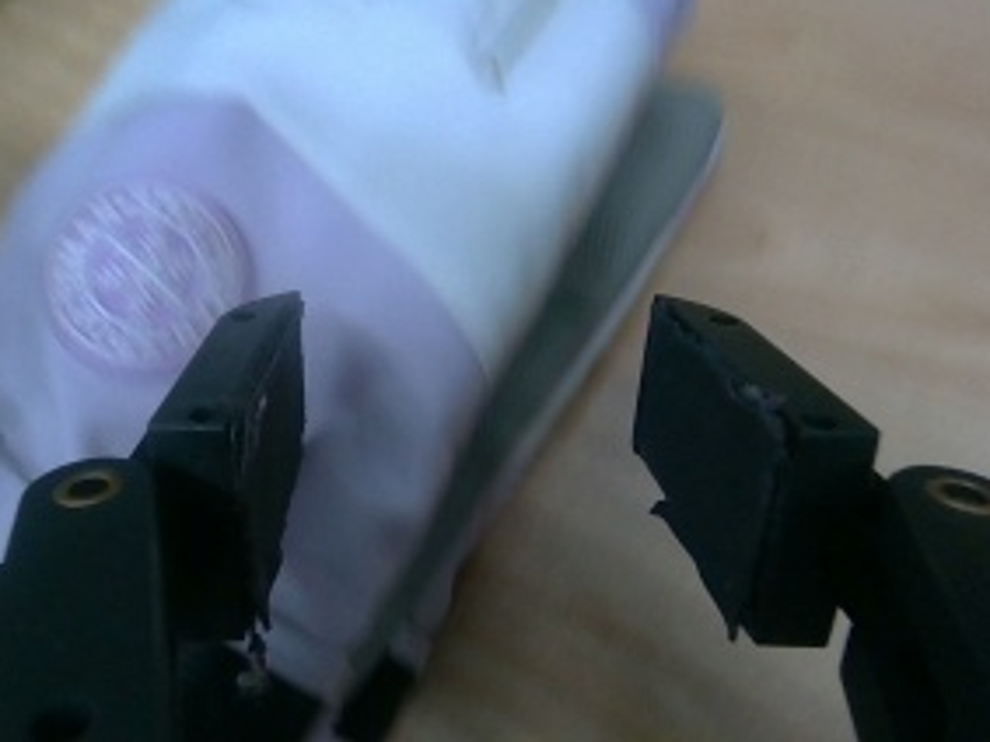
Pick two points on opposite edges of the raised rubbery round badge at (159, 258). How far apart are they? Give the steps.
Actual size: about 2.4 cm
Opposite edges: (73, 348), (211, 204)
Apparent size = sqrt((211 - 73)^2 + (348 - 204)^2) = 199 px
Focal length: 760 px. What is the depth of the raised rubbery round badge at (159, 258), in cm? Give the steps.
Distance = focal length * actual size / apparent size = 760 * 2.4 / 199 = 9.2 cm
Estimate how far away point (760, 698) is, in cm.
13.4
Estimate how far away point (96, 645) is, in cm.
4.8
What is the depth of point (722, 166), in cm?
18.9
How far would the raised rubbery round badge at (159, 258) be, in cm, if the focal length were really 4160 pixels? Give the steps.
Distance = focal length * actual size / apparent size = 4160 * 2.4 / 199 = 50.2 cm
